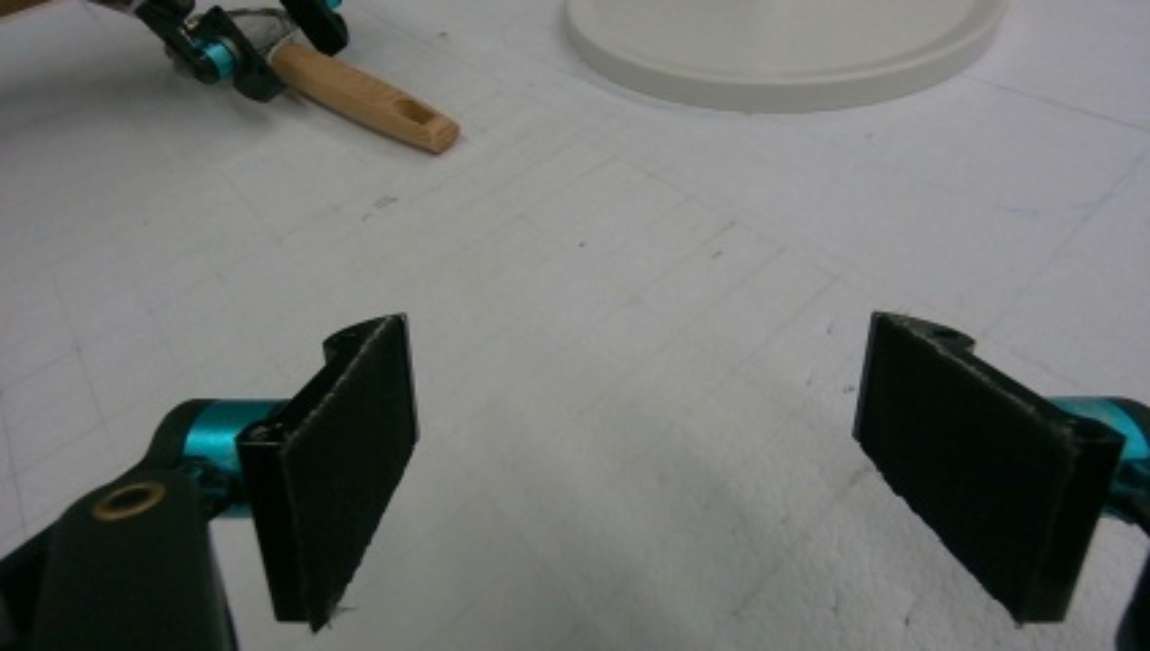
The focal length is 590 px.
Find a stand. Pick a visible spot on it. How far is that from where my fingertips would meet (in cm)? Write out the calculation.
Where the fingertips would meet: at (620, 359), depth ≈ 11.2 cm
Stand: at (790, 44), depth ≈ 24.7 cm
Ahead = object depth - fingertip depth = 24.7 - 11.2 = 13.5 cm
Right of the fingertips ≈ 8.2 cm
Down from the fingertips ≈ -12.5 cm
Total distance = sqrt(ahead^2 + right^2 + down^2) = sqrt(13.5^2 + 8.2^2 + (-12.5)^2) = 20.1 cm
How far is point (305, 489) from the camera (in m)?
0.07
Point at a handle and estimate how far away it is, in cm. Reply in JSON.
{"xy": [367, 101], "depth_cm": 25.1}
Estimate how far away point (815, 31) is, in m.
0.25
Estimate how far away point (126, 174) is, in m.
0.27
